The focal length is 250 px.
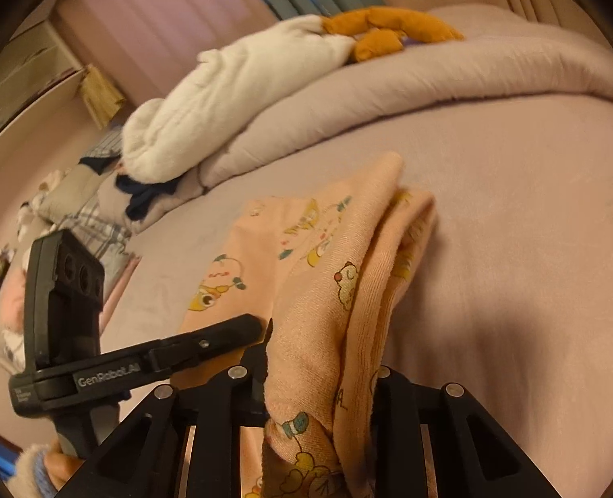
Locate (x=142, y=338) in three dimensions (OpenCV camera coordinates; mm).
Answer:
(-252, 133, 300)

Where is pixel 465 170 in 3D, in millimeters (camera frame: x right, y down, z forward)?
(147, -75, 187)

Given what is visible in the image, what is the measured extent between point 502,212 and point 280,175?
0.307m

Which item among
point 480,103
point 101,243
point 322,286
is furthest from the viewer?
point 101,243

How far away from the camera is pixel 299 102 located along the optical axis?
14.07 inches

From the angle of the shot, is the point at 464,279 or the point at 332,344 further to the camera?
the point at 464,279

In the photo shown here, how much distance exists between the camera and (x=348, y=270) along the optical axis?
0.085 meters

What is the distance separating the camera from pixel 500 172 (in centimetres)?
16.3

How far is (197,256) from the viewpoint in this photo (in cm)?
35.0

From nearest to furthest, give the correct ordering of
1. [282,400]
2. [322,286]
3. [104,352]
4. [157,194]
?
[282,400] → [322,286] → [104,352] → [157,194]

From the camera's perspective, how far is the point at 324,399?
63 millimetres

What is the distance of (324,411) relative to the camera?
0.200ft

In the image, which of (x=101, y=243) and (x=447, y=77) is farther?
(x=101, y=243)

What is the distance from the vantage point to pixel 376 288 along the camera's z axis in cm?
8.4

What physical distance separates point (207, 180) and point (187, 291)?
0.307 m

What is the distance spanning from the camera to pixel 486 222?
0.484 feet

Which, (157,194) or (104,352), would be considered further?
(157,194)

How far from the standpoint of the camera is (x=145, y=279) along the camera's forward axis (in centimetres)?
43.4

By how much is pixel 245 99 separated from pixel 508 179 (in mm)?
421

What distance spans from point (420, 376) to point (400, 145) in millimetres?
247

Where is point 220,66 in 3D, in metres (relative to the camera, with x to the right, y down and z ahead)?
(-0.161, -0.346, 0.351)

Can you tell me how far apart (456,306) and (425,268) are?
3.7 cm
